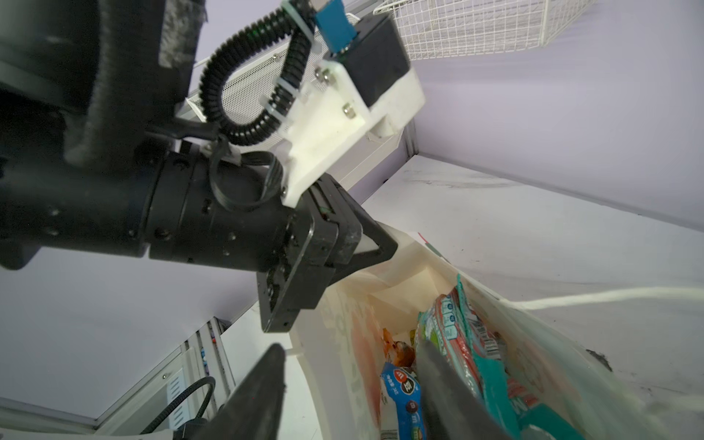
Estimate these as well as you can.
**Question:** Where along the depth axis is the point at <431, 420>, counting from the camera (meters)?
**Answer:** 0.079m

**Question:** At what distance from the camera does the point at <241, 360> appear (meters)?
**Answer:** 0.506m

**Question:** Less than 0.9m between the lens and the point at <132, 343>? Answer yes or no.
**Answer:** yes

**Question:** how far between the point at <524, 220> and the point at <61, 28>
I need it in meters.
**Answer:** 0.615m

**Question:** Which one is farther, camera-wise: the point at <61, 28> or the point at <604, 130>?
**Answer:** the point at <604, 130>

**Question:** the depth at the point at <510, 90> (meters)?
**Answer:** 0.498m

**Question:** The point at <241, 360> and the point at <431, 420>: distance (meters)?
**Answer:** 0.541m

**Question:** Find the distance between the point at <524, 220> and the camera. I need it in meters.
**Answer:** 0.498m

